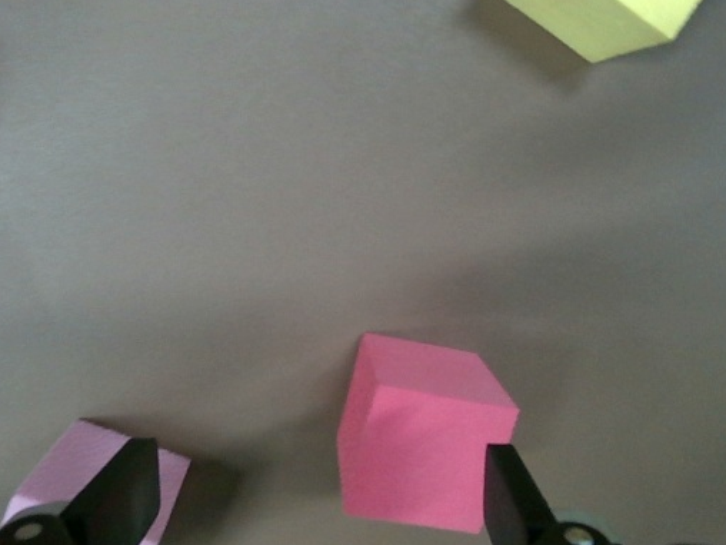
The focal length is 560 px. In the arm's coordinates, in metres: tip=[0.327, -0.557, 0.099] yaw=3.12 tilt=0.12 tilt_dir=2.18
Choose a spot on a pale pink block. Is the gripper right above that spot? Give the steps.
Pale pink block: pixel (87, 447)
Where the gripper would land: (320, 348)
Error right in the picture ≈ -0.108 m
Error up in the picture ≈ -0.036 m
Picture right, in the arm's axes = (cos(yaw), sin(yaw)) = (cos(3.12), sin(3.12)) = (-1.000, 0.022)
Picture up, in the arm's axes = (-sin(yaw), cos(yaw)) = (-0.022, -1.000)
Move = error right · picture right + error up · picture up = -0.108 · (-1.000, 0.022) + (-0.036) · (-0.022, -1.000) = (0.109, 0.034) m
Target = tip + move = (0.327, -0.557) + (0.109, 0.034) = (0.436, -0.523) m
Length of the move = √(0.109² + 0.034²) = 0.114 m
Lined up (within 0.02 m)? 0.114 ≥ 0.02, so no
